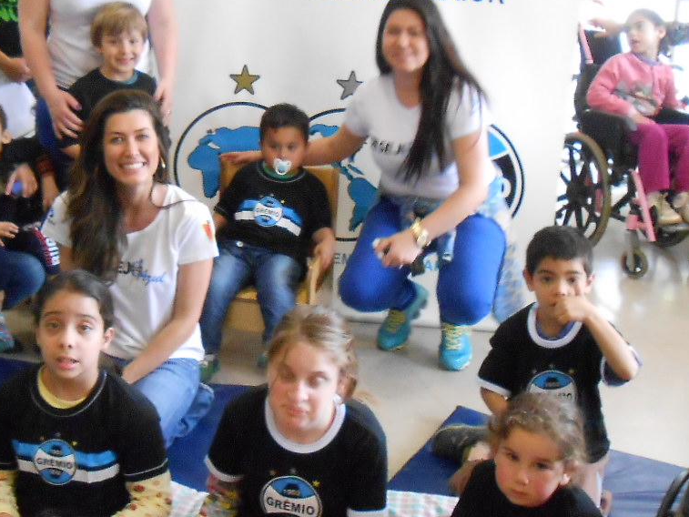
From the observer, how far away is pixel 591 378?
2335 mm

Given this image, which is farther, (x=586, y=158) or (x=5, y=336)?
(x=586, y=158)

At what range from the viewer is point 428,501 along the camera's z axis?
2431 millimetres

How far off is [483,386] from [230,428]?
2.22 feet

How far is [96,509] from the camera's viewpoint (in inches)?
79.6

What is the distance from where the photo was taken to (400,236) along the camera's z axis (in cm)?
296

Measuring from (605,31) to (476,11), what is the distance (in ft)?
5.77

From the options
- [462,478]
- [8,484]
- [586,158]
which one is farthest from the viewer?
[586,158]

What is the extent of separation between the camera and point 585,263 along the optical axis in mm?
2267

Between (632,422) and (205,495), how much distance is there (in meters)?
1.29

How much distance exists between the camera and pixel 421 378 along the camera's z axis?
3.22 metres

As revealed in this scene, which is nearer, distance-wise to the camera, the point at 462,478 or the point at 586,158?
the point at 462,478

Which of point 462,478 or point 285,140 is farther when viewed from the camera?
point 285,140

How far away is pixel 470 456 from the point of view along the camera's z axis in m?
2.64

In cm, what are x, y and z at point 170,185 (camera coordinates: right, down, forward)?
(-45, -19, 269)

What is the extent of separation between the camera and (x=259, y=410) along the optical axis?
6.50 ft

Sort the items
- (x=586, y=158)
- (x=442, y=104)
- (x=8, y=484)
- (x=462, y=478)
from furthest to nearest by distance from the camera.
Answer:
(x=586, y=158) → (x=442, y=104) → (x=462, y=478) → (x=8, y=484)

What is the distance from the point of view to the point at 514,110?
11.2 ft

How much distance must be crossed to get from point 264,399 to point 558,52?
1809mm

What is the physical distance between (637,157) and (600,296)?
738mm

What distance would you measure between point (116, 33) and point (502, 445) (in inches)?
72.1

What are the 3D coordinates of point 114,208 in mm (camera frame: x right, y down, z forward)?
(-565, -121, 2534)

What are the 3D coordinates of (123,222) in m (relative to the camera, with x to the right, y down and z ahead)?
(-0.55, -0.09, 2.55)
